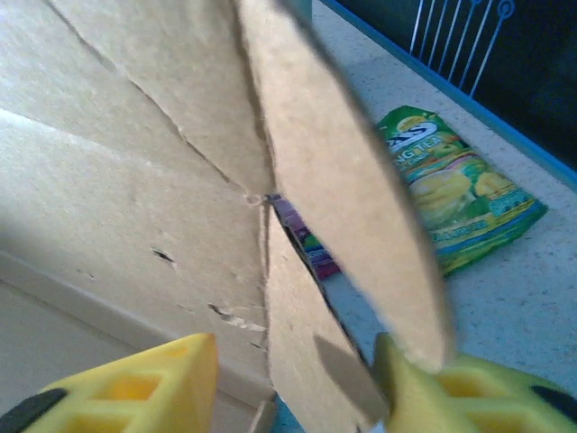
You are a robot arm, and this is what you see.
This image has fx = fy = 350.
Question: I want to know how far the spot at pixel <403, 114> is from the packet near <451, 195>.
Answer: About 11.9 centimetres

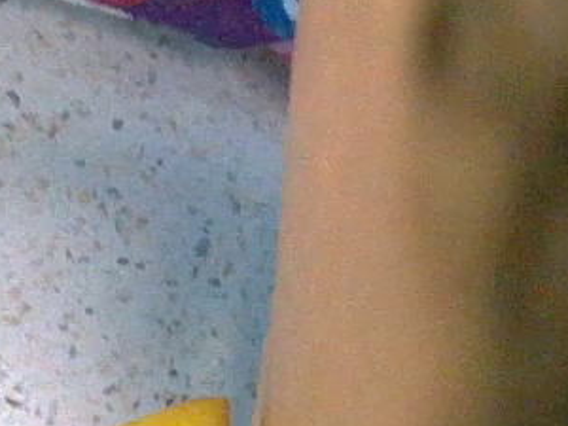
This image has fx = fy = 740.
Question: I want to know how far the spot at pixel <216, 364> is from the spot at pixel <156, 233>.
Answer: About 3.9 centimetres

